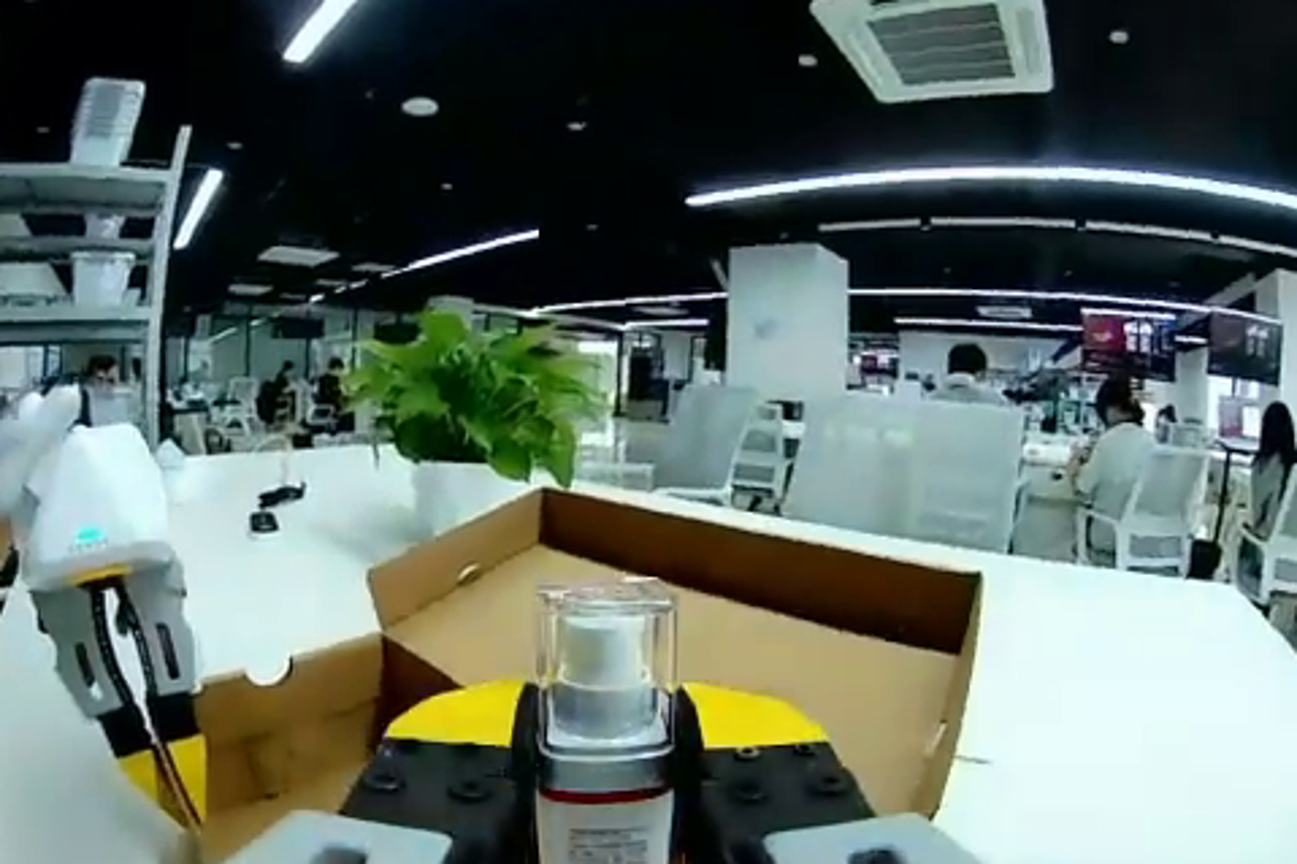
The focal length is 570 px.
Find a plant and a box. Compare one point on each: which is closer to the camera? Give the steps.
Plant: pixel (464, 394), depth ≈ 73.6 cm
Box: pixel (867, 637), depth ≈ 25.7 cm
Depths: 25.7 < 73.6
Closer to the camera: box
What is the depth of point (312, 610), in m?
0.53
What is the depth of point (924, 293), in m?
4.71
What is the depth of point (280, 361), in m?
5.22
